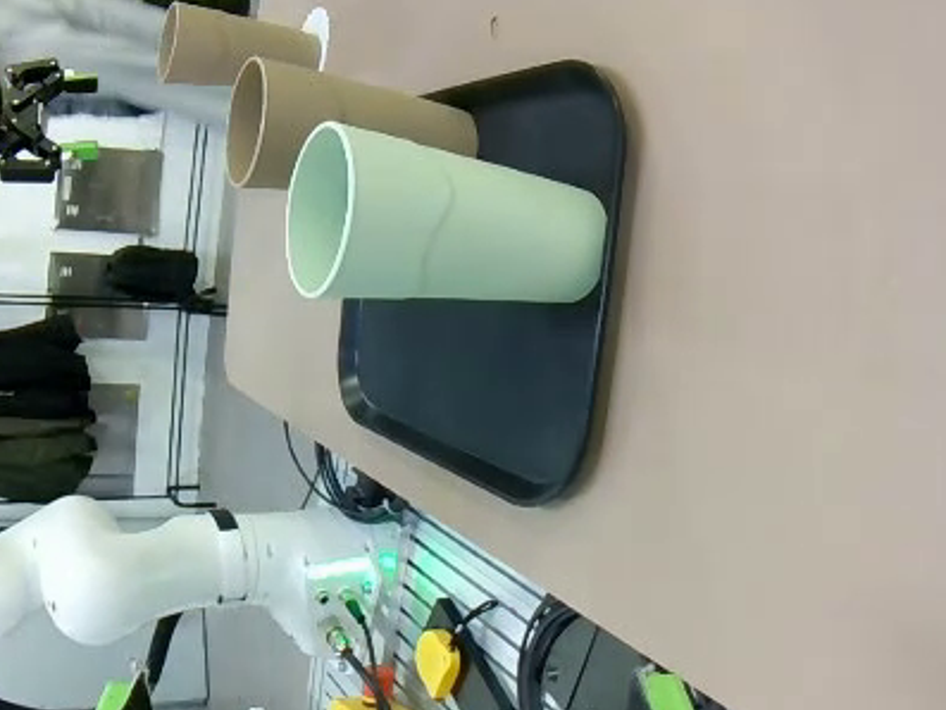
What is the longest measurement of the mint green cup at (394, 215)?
approximately 17.1 cm
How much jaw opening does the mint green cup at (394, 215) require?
approximately 7.2 cm
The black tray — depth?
approximately 56.5 cm
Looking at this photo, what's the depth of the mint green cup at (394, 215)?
approximately 38.1 cm
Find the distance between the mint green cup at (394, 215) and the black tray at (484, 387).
approximately 20.6 cm
